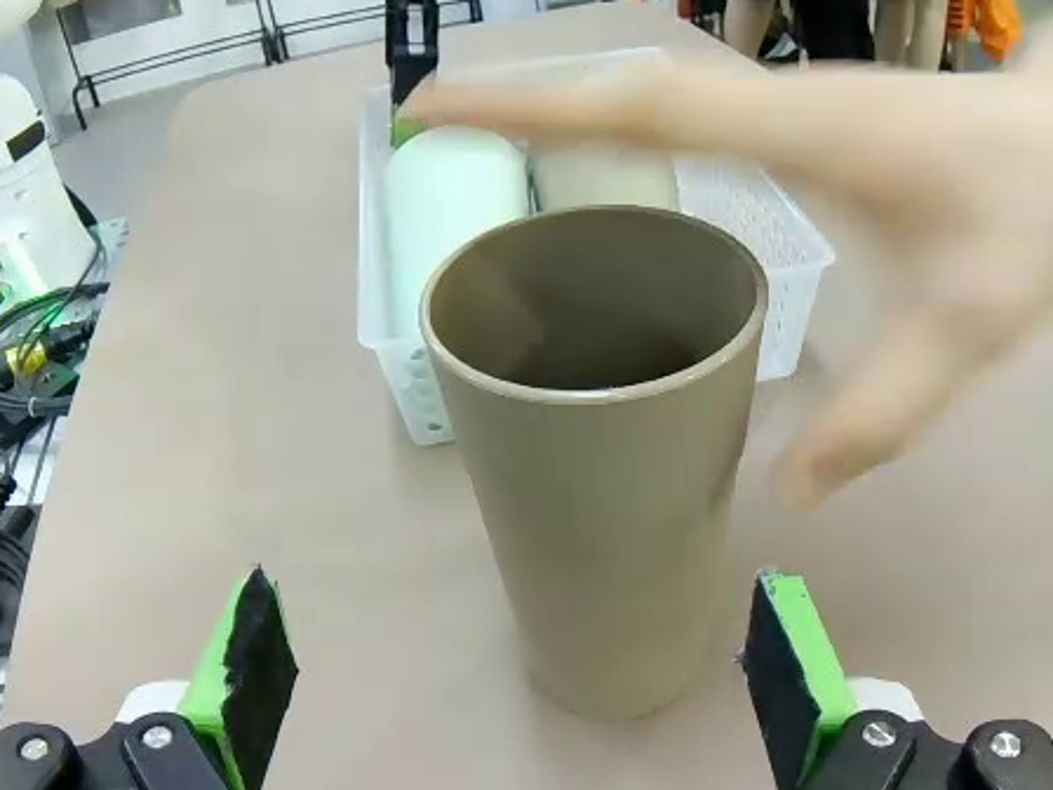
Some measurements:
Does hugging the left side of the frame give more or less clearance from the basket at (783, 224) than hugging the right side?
more
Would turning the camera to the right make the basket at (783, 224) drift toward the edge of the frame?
no
